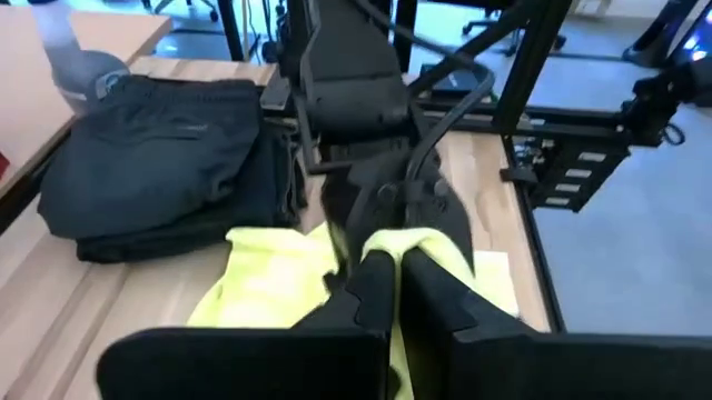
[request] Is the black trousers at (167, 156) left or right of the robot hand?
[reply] left
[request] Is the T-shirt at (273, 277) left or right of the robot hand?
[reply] left
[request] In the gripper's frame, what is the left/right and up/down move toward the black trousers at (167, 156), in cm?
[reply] 24.4 centimetres left, 3.8 centimetres down
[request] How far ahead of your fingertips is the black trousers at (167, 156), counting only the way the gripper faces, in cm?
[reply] 33.1 centimetres
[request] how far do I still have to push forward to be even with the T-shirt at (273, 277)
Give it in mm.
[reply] 273 millimetres
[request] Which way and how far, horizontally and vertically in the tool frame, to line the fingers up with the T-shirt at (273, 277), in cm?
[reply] 11.3 centimetres left, 17.1 centimetres down
